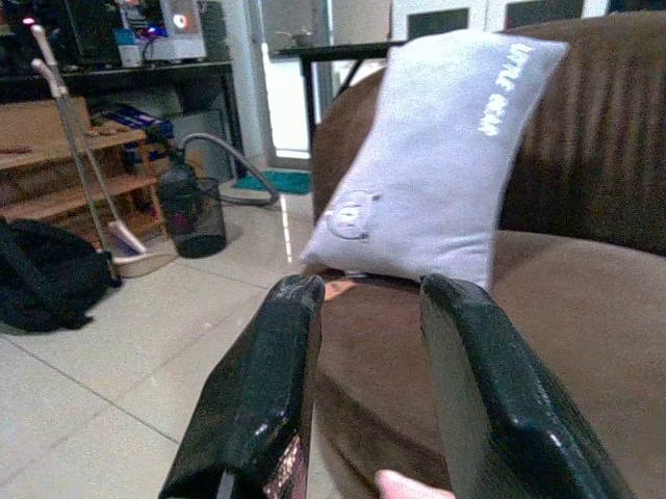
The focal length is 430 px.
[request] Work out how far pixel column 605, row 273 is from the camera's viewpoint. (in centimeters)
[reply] 58.2
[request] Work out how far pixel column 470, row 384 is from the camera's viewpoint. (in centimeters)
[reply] 6.7
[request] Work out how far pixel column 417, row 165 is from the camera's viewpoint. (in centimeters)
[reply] 54.7
